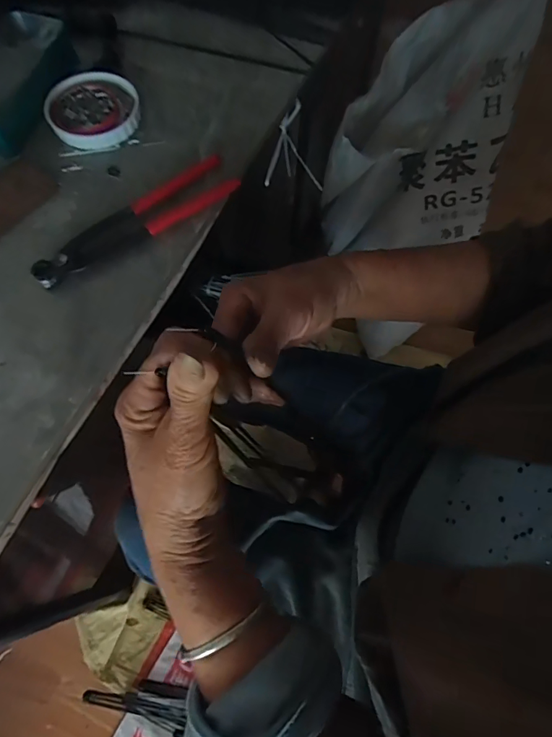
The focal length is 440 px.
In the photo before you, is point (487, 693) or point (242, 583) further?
point (242, 583)

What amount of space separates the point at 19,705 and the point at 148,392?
1083 mm

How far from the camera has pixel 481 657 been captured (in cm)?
19.2

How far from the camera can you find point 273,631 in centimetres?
25.6

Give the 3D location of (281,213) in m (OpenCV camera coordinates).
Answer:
(0.013, -0.388, 1.095)

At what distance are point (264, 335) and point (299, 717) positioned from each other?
207mm

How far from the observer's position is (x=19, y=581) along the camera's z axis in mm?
938

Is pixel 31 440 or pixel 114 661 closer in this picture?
pixel 31 440

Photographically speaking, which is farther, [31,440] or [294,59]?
[294,59]

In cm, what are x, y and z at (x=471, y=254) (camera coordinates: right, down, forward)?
(15.2, -8.9, 33.9)

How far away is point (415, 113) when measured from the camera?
0.830 meters

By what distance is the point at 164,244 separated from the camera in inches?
15.31

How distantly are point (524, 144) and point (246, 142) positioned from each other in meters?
1.379

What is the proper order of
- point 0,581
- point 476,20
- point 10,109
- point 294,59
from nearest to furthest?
point 10,109
point 294,59
point 476,20
point 0,581

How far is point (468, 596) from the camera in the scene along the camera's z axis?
0.229 meters

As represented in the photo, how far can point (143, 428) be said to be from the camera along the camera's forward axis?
242 mm

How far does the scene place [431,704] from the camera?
0.657 ft

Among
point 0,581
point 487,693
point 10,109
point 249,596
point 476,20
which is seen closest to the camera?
point 487,693

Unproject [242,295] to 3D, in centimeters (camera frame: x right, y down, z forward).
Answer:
(-2.3, -5.0, 29.8)

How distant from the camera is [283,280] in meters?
0.308

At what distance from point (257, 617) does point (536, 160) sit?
5.708ft

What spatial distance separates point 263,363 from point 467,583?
164mm
